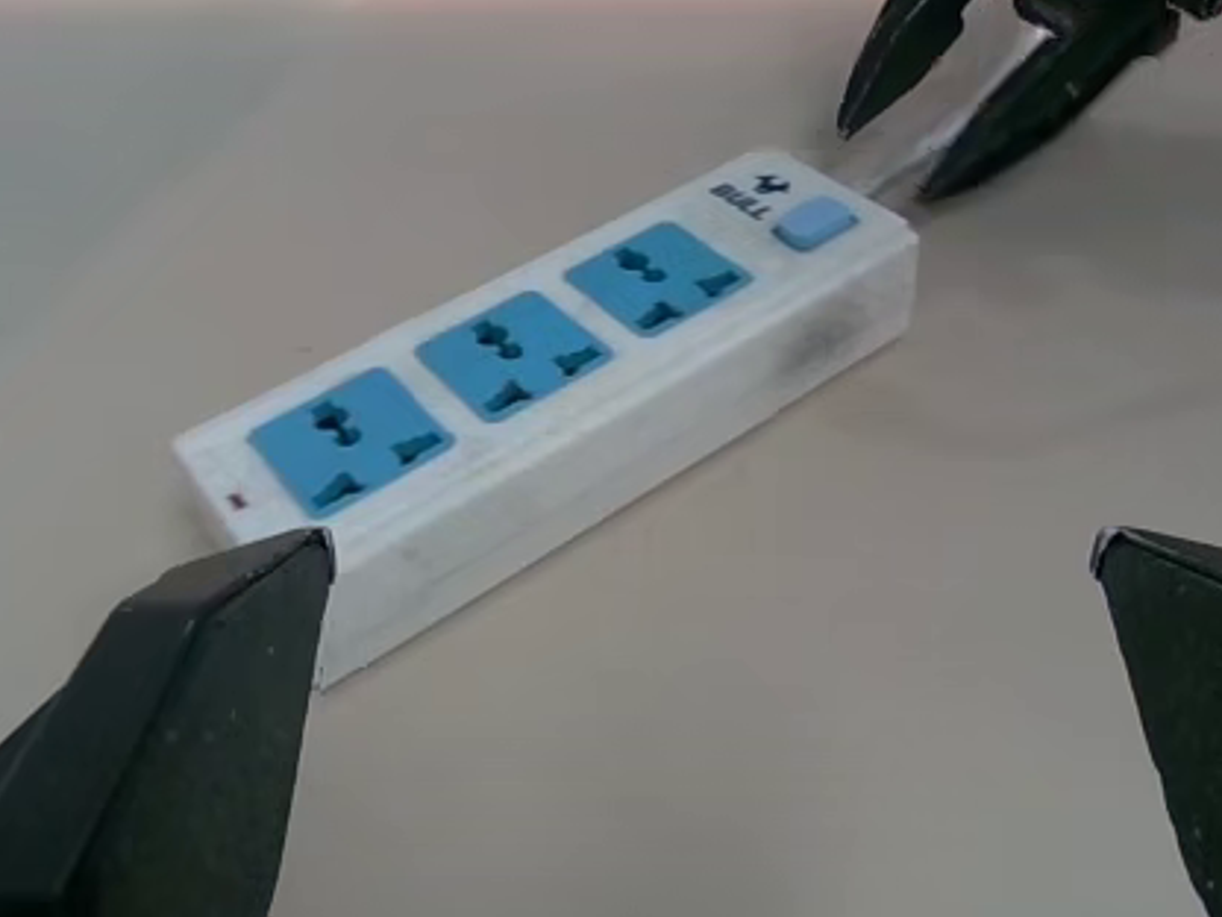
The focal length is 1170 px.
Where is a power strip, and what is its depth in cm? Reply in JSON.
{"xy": [456, 448], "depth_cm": 24.7}
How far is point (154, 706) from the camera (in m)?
0.068
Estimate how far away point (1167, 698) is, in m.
0.092
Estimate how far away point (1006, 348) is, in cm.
30.5
